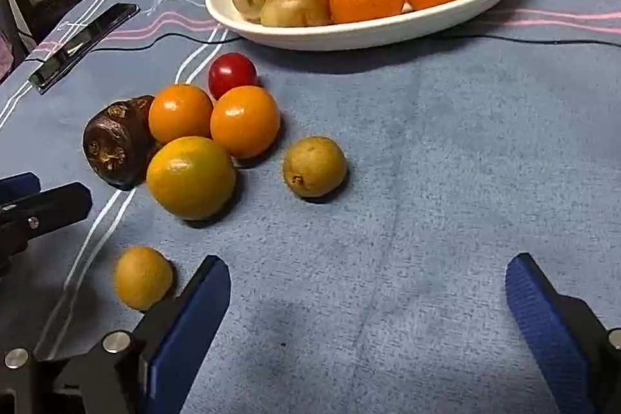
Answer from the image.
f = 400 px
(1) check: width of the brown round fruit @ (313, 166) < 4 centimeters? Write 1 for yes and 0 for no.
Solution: 1
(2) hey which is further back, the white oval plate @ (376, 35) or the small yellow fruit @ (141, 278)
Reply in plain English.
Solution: Farther: the white oval plate
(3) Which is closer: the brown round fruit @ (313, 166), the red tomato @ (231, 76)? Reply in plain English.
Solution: The brown round fruit is closer to the camera.
